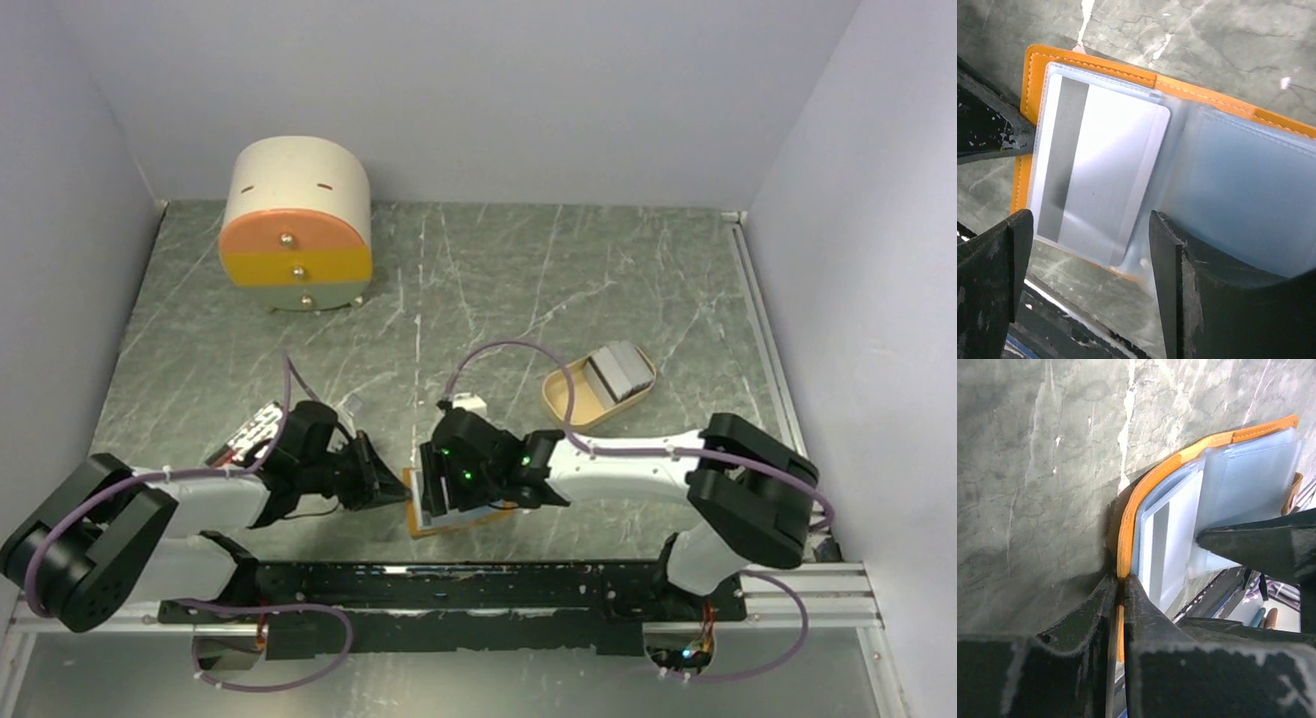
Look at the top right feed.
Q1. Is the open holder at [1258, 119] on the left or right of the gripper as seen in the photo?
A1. The answer is right.

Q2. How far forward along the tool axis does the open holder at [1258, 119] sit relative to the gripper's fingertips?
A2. About 1.5 cm.

